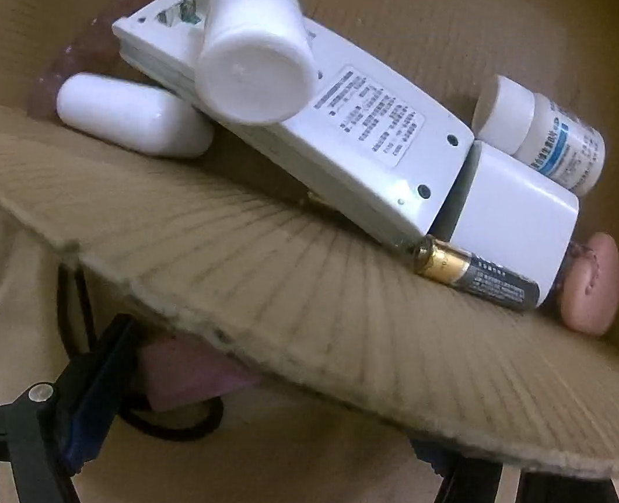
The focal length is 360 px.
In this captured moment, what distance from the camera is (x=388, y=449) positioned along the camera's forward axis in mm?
103

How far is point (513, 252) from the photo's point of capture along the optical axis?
0.096 meters

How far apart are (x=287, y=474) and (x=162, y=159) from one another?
0.361ft

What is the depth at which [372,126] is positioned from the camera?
0.308 ft

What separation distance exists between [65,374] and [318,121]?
0.305 ft

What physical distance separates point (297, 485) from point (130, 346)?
0.069 meters

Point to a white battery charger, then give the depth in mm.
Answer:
[348, 125], 92 mm

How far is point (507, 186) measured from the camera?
0.310 ft

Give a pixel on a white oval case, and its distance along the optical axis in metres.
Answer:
(131, 122), 0.093 metres

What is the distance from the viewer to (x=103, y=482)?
3.67 inches

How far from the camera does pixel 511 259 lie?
0.317 ft

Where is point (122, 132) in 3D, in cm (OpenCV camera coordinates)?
(-5.6, -3.6, 9.4)

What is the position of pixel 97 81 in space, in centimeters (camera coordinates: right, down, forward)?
(-6.8, -5.6, 9.4)

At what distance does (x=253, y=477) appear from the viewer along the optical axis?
10.0 cm

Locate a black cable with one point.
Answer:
(172, 423)

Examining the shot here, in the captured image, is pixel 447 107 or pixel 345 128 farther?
pixel 447 107

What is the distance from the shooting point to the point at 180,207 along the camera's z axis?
0.202 ft

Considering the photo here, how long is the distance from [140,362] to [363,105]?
10.1 cm
